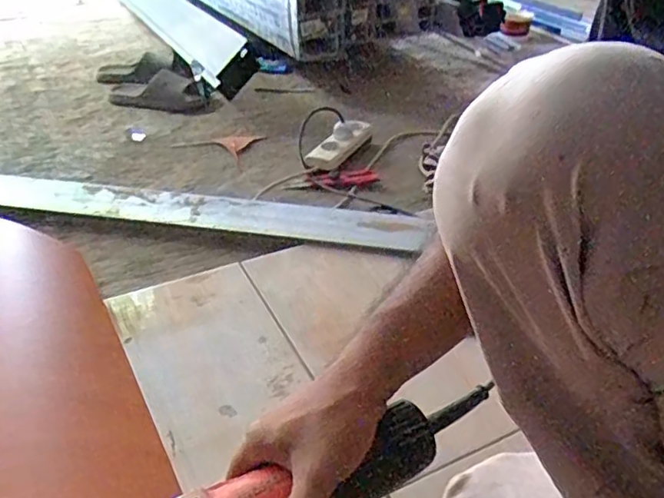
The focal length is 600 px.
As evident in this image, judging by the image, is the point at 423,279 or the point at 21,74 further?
the point at 21,74

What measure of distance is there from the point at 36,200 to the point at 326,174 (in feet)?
1.56

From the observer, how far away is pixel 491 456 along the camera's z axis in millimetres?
573

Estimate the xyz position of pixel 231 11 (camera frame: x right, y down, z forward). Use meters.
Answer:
(-0.292, -0.693, 1.734)

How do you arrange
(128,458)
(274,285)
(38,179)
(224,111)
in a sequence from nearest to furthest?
1. (128,458)
2. (274,285)
3. (38,179)
4. (224,111)

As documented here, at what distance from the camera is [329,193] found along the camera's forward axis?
1.01 meters

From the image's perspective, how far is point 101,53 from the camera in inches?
65.68

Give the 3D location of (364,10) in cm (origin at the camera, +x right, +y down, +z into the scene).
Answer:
(7.6, -55.9, 139.3)

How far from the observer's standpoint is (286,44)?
1400mm

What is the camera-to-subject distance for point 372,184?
104.6cm

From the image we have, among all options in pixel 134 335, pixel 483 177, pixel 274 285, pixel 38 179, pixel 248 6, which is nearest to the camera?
pixel 483 177

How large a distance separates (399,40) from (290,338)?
1.05 metres

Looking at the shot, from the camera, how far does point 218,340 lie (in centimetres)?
70.8

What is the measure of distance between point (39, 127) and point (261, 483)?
1.10 meters

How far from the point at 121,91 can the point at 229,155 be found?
43.6 centimetres

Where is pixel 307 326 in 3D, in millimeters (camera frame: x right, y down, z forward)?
(-30, 95, 731)

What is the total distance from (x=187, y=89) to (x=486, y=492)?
1116mm

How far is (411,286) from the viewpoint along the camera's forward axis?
43.7cm

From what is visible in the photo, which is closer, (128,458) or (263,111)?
(128,458)

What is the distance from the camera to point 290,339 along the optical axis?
71.1cm

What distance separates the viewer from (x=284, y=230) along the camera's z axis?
0.89 meters

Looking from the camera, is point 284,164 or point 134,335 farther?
point 284,164

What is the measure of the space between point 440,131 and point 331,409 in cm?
89.6
